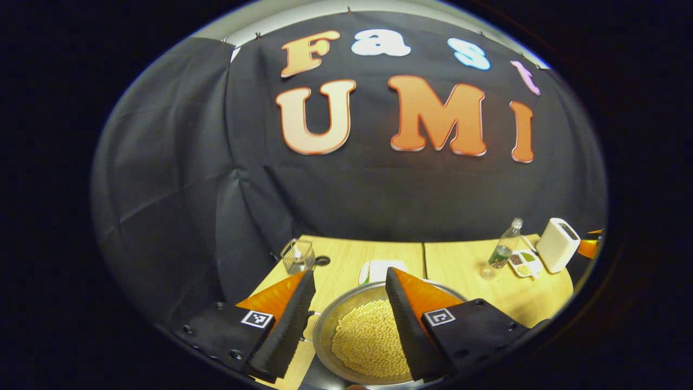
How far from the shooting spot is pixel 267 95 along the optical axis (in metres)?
0.508

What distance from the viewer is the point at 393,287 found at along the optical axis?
10.1cm

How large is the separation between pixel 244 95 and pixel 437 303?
0.873 meters

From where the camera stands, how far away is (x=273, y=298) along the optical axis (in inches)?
3.47

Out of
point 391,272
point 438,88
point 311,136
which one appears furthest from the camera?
point 311,136

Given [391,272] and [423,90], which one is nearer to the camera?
[391,272]

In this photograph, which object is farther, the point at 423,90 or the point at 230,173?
the point at 230,173

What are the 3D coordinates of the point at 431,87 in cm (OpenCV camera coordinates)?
(26.0, -37.8, 37.2)

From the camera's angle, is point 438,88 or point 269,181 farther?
point 269,181

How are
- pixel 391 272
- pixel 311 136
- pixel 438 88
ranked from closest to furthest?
pixel 391 272
pixel 438 88
pixel 311 136

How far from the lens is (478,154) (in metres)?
0.421

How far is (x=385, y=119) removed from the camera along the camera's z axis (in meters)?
0.471

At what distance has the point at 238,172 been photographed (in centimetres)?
66.4

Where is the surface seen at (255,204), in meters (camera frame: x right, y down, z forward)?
(-0.432, 0.042, 0.736)

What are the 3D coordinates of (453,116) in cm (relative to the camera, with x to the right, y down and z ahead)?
(33.3, -28.5, 40.1)

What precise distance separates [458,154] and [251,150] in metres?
0.784

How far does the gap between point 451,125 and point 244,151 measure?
2.612 ft

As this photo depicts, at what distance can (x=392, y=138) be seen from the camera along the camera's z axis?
487 mm

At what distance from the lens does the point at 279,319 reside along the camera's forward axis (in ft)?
0.211

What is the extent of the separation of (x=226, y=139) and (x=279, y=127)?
27.8 cm

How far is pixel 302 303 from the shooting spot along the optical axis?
9.7cm

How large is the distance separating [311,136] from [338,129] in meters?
0.101

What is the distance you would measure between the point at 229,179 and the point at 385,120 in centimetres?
67.9
